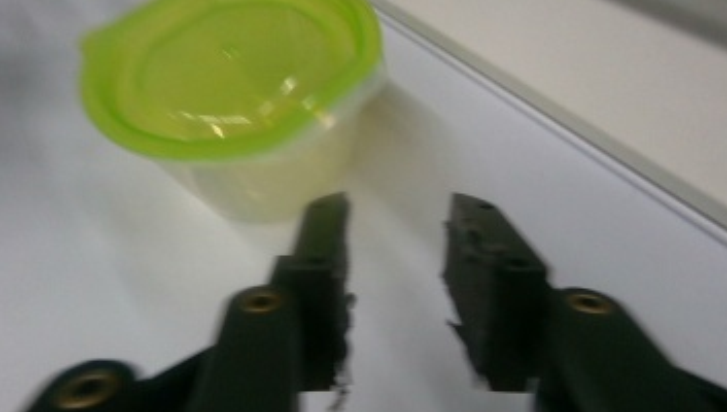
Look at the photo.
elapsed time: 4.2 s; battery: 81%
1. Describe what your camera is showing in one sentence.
A clear plastic container with a lime-green lid sits on a white surface, with the two dark jaws of my gripper in the foreground.
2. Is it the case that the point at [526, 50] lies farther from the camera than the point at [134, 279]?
Yes.
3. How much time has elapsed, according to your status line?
4.2 seconds
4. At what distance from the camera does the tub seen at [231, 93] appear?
169 millimetres.
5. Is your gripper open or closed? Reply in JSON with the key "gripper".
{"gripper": "open"}
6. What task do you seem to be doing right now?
I seem to be reaching towards a lidded plastic container, perhaps to pick it up.
